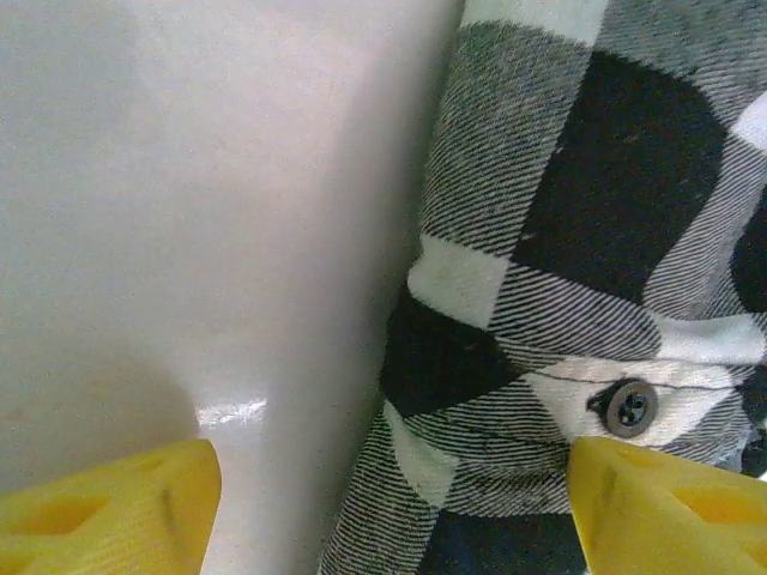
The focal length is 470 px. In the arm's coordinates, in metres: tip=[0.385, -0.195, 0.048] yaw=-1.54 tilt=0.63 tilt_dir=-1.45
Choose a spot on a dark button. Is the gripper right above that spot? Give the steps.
Dark button: at (632, 409)
Spot straight below the gripper: (326, 398)
Offset right in the picture ≈ 0.043 m
Offset up in the picture ≈ 0.008 m, ignoring height (the point only appears below the landing spot because of the viewpoint)
Picture right, in the arm's axes = (cos(yaw), sin(yaw)) = (cos(-1.54), sin(-1.54)) = (0.031, -1.000)
Picture up, in the arm's axes = (-sin(yaw), cos(yaw)) = (1.000, 0.031)
Move = offset right × picture right + offset up × picture up = 0.043 × (0.031, -1.000) + 0.008 × (1.000, 0.031) = (0.009, -0.043) m
Target = tip + move = (0.385, -0.195) + (0.009, -0.043) = (0.394, -0.238) m
Distance to move = √(0.009² + (-0.043)²) = 0.044 m
Lined up (within 0.02 m)? 0.044 ≥ 0.02, so no
